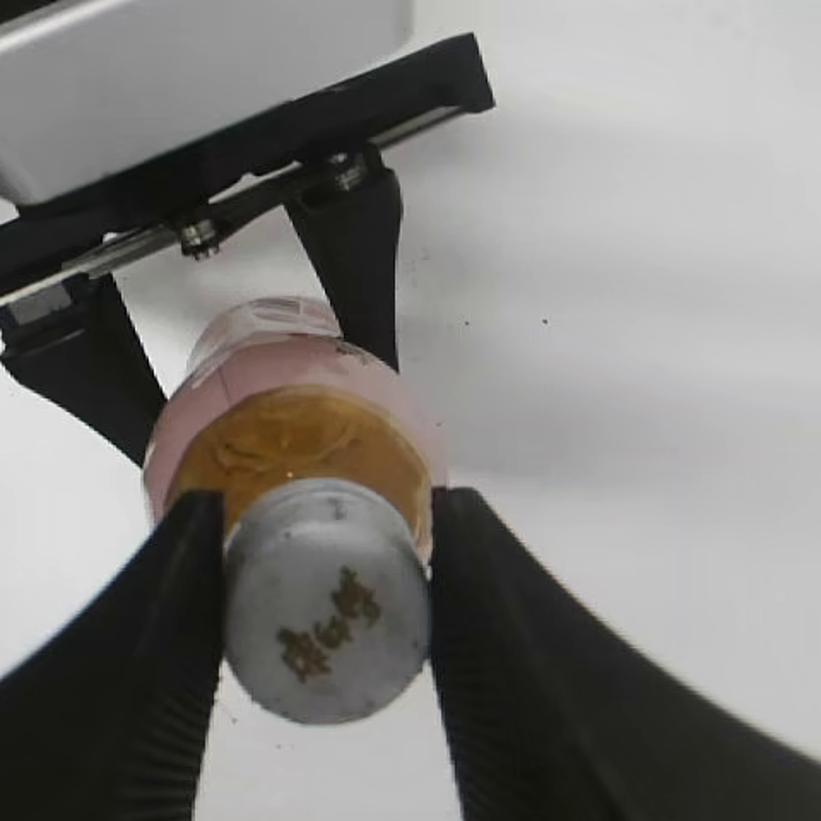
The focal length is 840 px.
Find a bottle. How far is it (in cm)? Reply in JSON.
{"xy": [288, 419], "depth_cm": 13.8}
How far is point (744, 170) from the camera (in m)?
0.330
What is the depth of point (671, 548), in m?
0.340
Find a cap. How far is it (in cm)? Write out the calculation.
Pixel: (325, 580)
Endpoints: (327, 479), (327, 722)
Apparent span = 722 − 479 = 243 px
Actual span ≈ 3.1 cm
Distance from the camera = focal length × actual span / apparent span = 840 × 3.1 / 243 = 10.7 cm
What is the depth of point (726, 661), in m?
0.345
